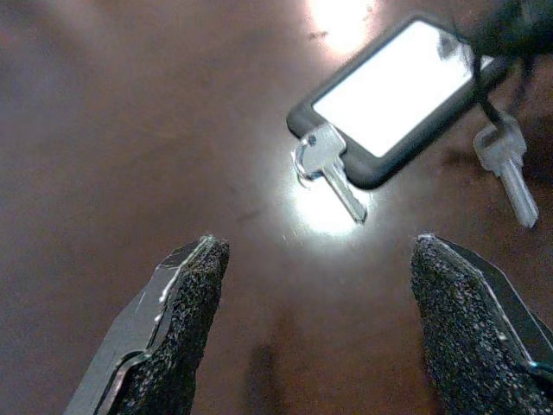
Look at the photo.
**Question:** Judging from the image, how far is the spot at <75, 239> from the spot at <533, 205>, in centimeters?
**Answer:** 25.2

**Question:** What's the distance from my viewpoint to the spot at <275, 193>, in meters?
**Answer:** 0.197

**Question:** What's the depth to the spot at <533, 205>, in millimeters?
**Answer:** 149

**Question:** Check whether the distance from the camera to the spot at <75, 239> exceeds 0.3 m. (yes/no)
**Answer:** No.

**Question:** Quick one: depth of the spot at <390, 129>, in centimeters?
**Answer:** 18.6

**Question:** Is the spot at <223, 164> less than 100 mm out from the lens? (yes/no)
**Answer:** No.

